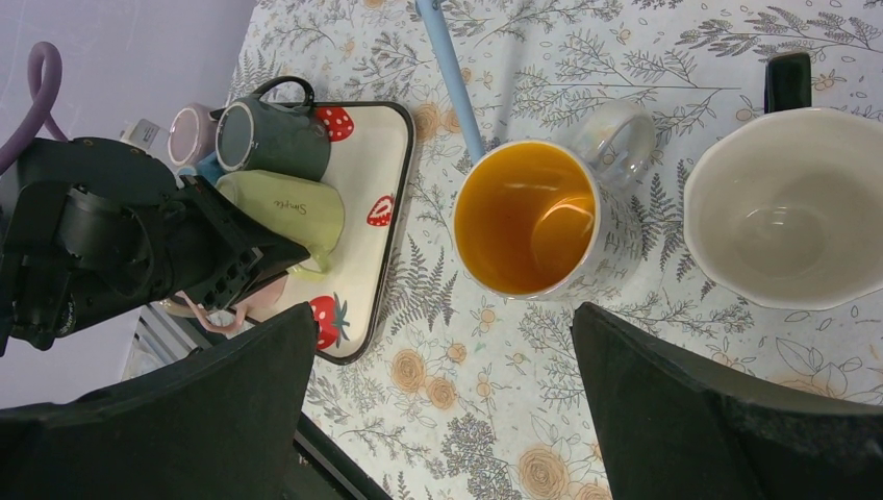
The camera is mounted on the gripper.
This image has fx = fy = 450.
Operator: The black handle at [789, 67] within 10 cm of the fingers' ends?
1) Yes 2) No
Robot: 2
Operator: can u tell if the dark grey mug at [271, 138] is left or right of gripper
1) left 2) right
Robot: 1
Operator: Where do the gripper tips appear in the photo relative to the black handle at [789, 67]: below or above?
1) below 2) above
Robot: 1
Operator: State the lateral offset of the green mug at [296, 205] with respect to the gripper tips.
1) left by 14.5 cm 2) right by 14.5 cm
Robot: 1
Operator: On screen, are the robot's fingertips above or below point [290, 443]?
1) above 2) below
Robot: 1
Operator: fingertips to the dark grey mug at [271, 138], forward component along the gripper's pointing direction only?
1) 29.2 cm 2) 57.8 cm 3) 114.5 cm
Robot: 1
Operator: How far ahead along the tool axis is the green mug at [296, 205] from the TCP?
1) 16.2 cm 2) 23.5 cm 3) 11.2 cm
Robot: 2
